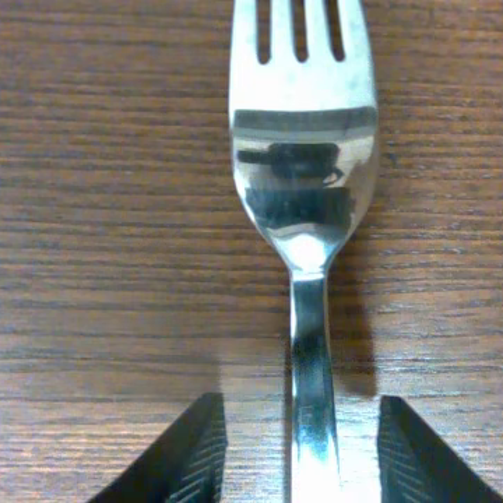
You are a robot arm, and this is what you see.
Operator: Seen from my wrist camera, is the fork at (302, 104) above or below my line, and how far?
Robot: 0.061 m up
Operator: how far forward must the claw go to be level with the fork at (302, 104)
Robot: 0.010 m
